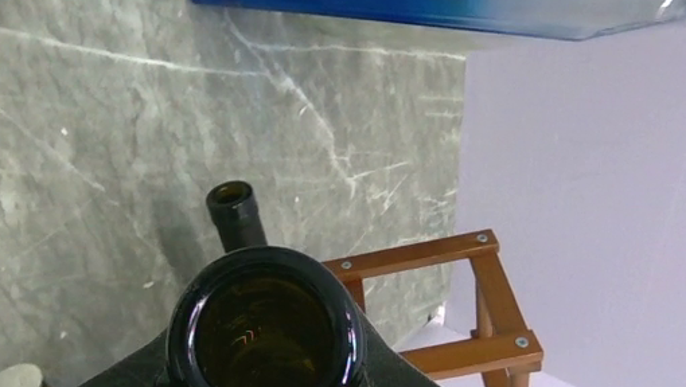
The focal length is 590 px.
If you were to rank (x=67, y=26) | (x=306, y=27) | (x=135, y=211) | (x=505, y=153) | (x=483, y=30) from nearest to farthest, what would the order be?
(x=483, y=30)
(x=67, y=26)
(x=135, y=211)
(x=306, y=27)
(x=505, y=153)

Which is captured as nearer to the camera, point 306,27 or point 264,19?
point 264,19

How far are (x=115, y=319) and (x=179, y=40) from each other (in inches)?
7.68

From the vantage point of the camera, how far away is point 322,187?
0.532 meters

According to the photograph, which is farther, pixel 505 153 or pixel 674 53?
pixel 505 153

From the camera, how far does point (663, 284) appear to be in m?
0.619

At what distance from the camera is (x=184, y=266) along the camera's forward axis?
1.417 feet

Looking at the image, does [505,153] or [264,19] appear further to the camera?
[505,153]

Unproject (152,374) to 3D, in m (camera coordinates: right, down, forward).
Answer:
(-0.030, 0.029, 0.089)

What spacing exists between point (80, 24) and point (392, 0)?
7.00 inches

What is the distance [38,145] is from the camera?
32.4 cm

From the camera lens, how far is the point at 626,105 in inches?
23.09

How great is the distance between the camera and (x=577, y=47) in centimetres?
59.6

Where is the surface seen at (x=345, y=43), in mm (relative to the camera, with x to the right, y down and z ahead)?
(0, -126, 504)

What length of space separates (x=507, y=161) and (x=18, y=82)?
0.523m

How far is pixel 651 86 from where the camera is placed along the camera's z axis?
22.30 inches

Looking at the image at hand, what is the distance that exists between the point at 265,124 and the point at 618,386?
20.72 inches

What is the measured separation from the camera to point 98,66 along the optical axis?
34.1 cm

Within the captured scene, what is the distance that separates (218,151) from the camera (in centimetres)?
42.8

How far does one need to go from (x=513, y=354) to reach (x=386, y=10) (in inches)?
8.07

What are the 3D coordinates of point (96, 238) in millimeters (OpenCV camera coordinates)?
(-161, 29, 367)

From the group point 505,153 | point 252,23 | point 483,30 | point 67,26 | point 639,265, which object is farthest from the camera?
point 505,153

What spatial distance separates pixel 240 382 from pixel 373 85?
46.3cm
